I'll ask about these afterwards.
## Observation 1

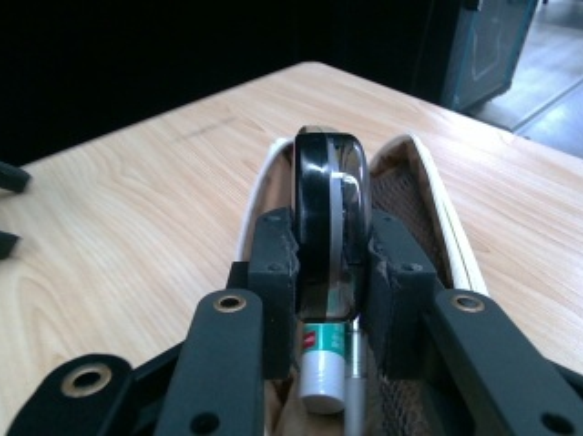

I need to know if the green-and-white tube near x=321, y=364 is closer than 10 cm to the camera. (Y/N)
N
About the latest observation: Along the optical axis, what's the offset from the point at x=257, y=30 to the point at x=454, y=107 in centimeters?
By about 39 cm.
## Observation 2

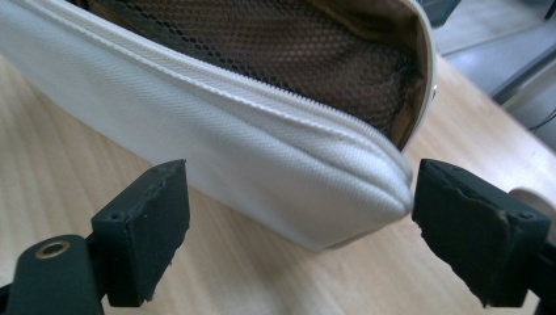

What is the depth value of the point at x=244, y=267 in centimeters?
Roughly 15 cm from the viewpoint.
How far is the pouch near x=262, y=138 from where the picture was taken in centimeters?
Close to 9 cm.
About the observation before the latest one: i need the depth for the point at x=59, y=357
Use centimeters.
That's 26 cm.
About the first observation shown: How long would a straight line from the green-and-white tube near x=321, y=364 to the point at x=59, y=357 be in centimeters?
Just about 17 cm.
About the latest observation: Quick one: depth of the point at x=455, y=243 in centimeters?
8 cm from the camera.
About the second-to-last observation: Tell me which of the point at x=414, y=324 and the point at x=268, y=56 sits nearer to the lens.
Should be the point at x=414, y=324.
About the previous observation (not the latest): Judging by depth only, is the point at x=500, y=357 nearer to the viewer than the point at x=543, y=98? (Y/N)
Y
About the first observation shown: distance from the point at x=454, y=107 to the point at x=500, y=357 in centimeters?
Somewhere around 174 cm.
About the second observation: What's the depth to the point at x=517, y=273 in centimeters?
6 cm.
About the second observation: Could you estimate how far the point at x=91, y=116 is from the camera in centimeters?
Maybe 15 cm.
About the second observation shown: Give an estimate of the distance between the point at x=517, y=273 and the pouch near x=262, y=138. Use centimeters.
Approximately 7 cm.
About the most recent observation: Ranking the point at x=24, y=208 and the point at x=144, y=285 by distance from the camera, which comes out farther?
The point at x=24, y=208 is the farther one.
